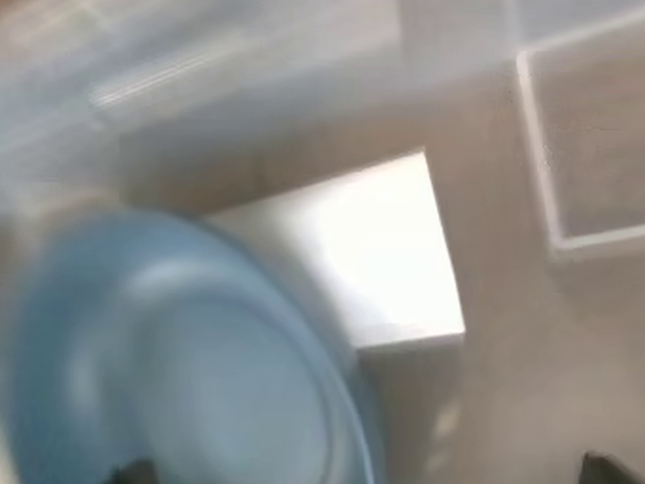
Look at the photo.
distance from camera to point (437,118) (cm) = 23.4
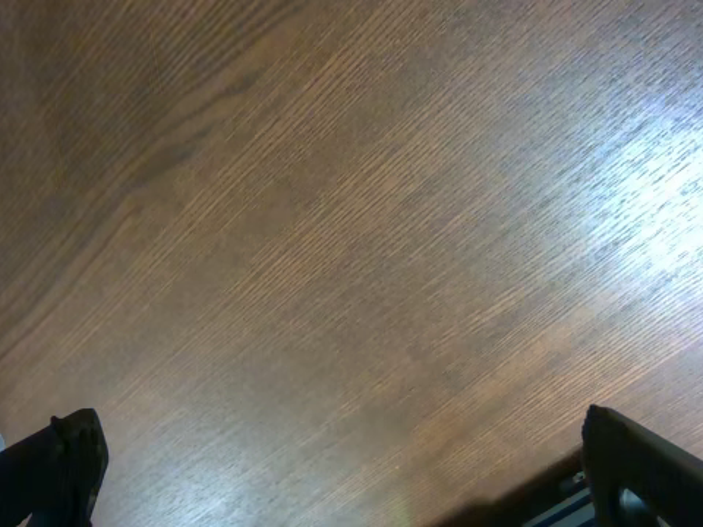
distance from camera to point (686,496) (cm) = 6.9
